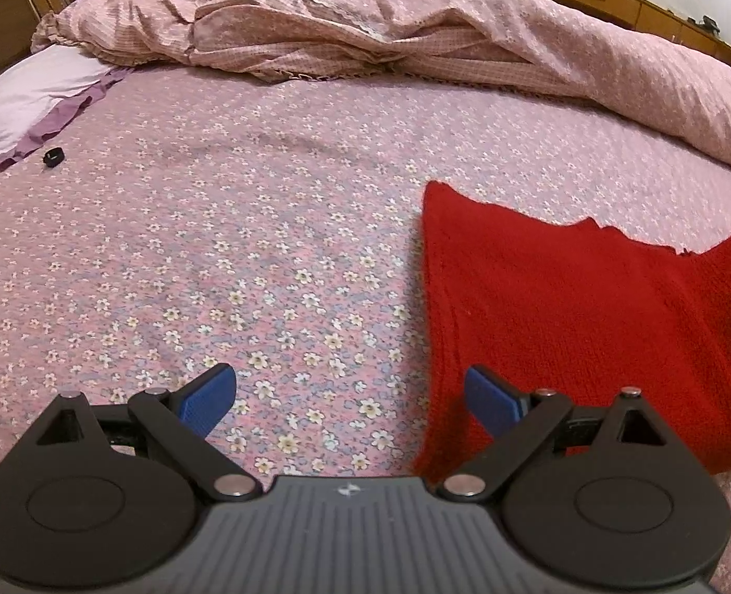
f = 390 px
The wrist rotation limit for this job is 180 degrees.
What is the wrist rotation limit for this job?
180 degrees

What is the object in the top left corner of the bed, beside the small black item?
It is a white pillow with a purple ruffled edge.

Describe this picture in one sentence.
A gripper with two blue-padded fingers is held over a bed with a floral sheet, a red piece of knit-like fabric, a bunched-up pink cover and part of a white pillow with a purple ruffled edge.

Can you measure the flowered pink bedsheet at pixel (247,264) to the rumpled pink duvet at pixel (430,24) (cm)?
About 43.1 centimeters.

